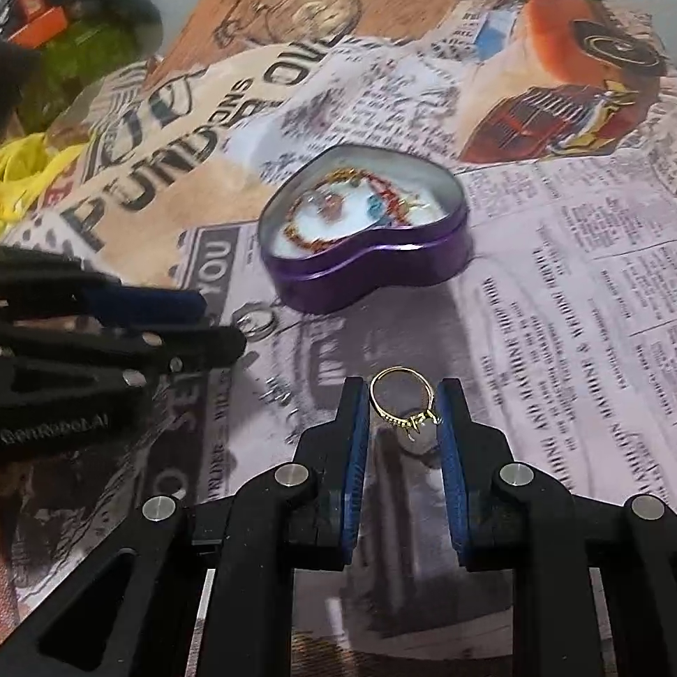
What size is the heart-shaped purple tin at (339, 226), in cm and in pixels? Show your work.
Actual size: about 9.6 cm
Endpoints: (260, 248), (463, 193)
Apparent size = sqrt((463 - 260)^2 + (248 - 193)^2) = 210 px
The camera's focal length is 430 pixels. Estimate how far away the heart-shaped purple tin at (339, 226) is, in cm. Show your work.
Depth = focal length * actual size / apparent size = 430 * 9.6 / 210 = 19.7 cm
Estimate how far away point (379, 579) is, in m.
0.111
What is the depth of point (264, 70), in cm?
32.8
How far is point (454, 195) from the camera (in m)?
0.196
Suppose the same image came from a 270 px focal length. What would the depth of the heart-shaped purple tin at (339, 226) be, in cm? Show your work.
Depth = focal length * actual size / apparent size = 270 * 9.6 / 210 = 12.3 cm
